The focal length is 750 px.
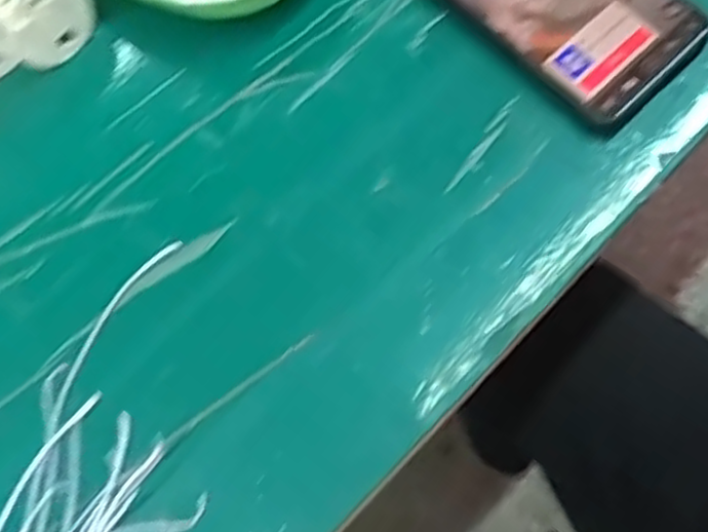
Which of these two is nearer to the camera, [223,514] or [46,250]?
[223,514]

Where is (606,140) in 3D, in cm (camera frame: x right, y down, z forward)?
(10.9, -5.4, 30.9)

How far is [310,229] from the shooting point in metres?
0.309

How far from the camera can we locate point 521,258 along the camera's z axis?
0.300 meters

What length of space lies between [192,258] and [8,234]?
0.082 metres

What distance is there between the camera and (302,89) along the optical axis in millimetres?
333

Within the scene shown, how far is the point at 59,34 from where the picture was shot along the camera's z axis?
0.335 metres

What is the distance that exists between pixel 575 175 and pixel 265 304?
138mm

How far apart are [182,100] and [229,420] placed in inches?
5.64

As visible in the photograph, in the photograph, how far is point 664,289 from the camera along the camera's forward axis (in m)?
1.028

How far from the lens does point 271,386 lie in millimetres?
296

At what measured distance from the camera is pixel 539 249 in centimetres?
30.1

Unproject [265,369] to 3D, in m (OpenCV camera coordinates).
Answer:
(-0.033, 0.039, 0.298)

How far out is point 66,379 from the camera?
11.84 inches

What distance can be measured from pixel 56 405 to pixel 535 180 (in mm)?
206

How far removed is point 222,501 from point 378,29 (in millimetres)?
209

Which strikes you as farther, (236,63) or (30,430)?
(236,63)

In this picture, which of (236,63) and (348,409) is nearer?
(348,409)

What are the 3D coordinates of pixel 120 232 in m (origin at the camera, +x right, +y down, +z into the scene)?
(-0.094, -0.015, 0.317)

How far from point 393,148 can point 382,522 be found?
736 millimetres

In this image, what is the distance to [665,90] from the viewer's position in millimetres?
312
